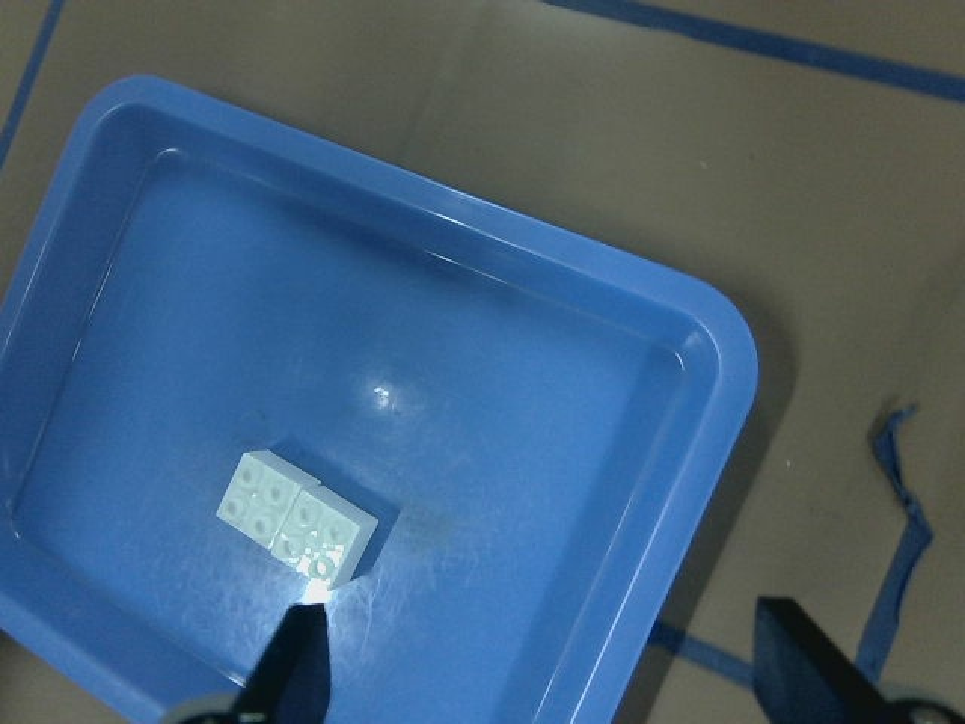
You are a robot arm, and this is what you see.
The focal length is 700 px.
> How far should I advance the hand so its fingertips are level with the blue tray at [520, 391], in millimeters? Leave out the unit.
144
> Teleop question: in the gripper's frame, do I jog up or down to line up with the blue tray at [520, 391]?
up
